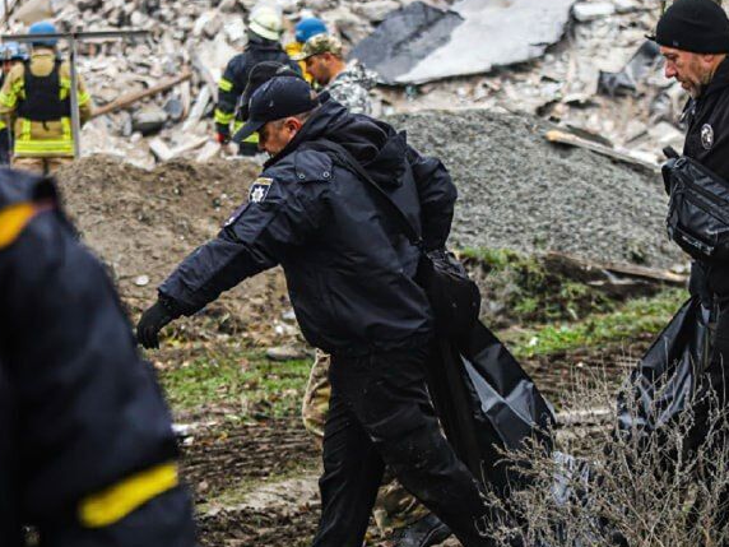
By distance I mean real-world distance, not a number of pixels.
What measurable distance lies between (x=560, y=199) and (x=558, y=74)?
4847 mm

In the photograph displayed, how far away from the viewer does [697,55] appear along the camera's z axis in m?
5.38

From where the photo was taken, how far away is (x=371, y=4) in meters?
21.3

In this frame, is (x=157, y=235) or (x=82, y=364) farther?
(x=157, y=235)

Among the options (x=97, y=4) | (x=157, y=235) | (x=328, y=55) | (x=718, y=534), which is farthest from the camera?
(x=97, y=4)

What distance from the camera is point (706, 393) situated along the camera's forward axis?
5305 mm

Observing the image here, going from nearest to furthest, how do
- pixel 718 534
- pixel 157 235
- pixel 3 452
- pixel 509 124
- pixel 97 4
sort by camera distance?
pixel 3 452 < pixel 718 534 < pixel 157 235 < pixel 509 124 < pixel 97 4

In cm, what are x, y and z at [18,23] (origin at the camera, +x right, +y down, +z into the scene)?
(-480, -347, 2262)

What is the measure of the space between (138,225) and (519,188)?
374 cm

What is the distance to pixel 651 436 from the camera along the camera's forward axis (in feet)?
16.2

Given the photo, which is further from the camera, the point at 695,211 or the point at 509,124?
the point at 509,124

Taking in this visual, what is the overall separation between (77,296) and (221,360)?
9678 millimetres

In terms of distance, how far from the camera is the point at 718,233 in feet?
17.1

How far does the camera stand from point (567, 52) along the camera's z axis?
2030 centimetres

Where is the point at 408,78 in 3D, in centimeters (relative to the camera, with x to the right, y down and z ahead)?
(52, -231, 1921)

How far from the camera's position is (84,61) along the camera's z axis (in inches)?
807

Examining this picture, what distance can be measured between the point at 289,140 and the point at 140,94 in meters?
14.1

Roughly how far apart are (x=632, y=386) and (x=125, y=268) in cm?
864

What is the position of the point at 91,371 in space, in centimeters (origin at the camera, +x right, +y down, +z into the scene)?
(-31, 11, 182)

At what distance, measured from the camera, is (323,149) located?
542 cm

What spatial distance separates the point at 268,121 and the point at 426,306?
83 centimetres

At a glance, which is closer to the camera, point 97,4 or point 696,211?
point 696,211

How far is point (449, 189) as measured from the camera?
5.88m
